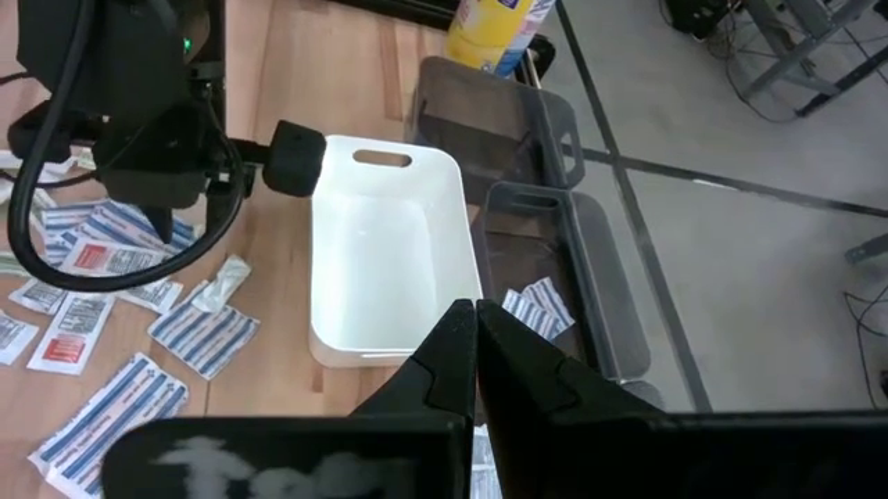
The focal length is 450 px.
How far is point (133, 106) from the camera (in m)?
0.21
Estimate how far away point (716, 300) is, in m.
1.91
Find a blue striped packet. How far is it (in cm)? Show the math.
Location: (541, 293)
Edges: (534, 283), (565, 329)
Size in the image = √((565 − 534)² + (329 − 283)²) = 55 px
True size ≈ 5.9 cm
Depth = focal length × true size ÷ size in the image = 450 × 5.9 ÷ 55 = 48.3 cm
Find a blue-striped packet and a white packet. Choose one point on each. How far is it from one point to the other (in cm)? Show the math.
Blue-striped packet: at (204, 337), depth ≈ 36.1 cm
White packet: at (70, 340), depth ≈ 32.7 cm
Gap in the image plane ≈ 8.2 cm
Depth gap = 36.1 − 32.7 = 3.4 cm
Total distance = √(gap in the image plane² + depth gap²) = √(8.2² + 3.4²) = 8.9 cm
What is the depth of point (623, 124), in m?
2.32
